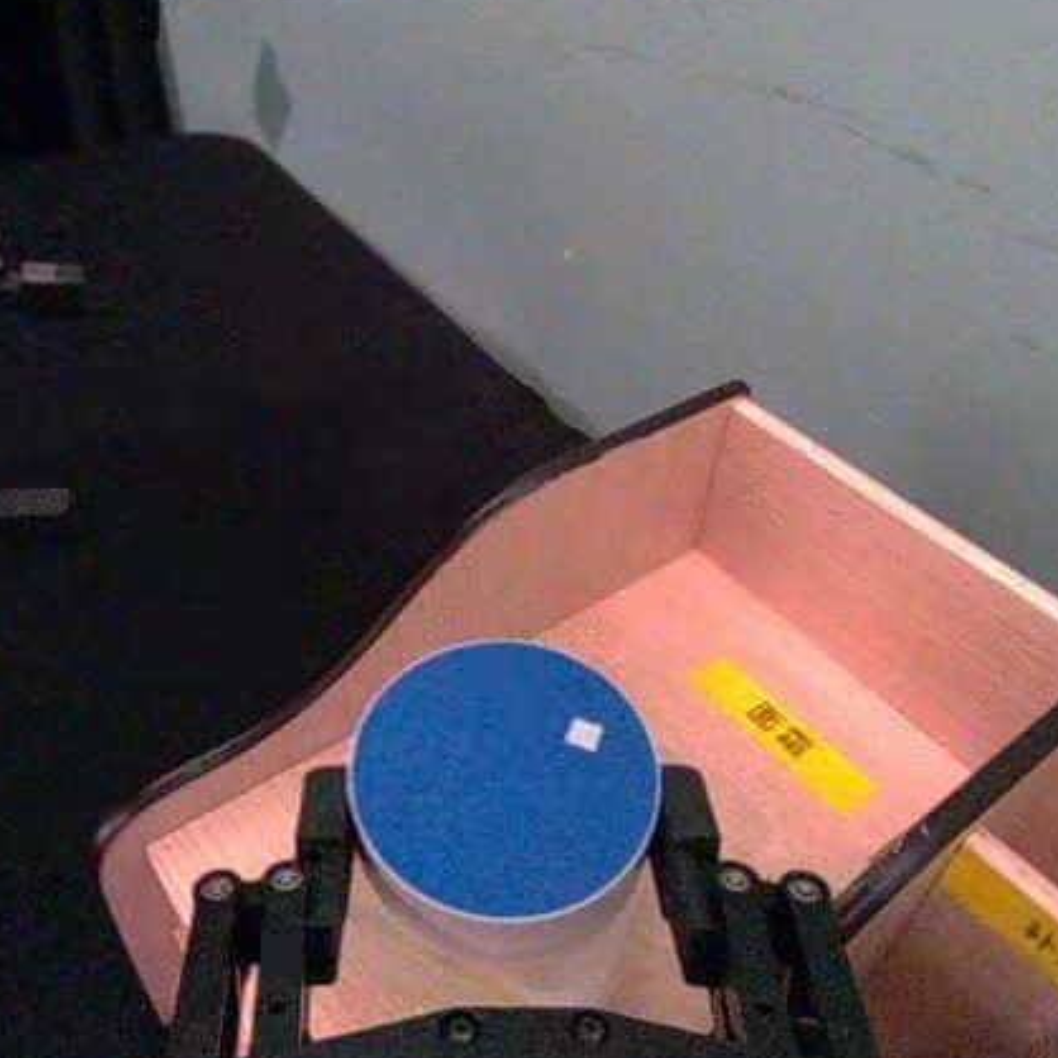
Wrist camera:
The blue lid is approximately 46 millimetres in width.
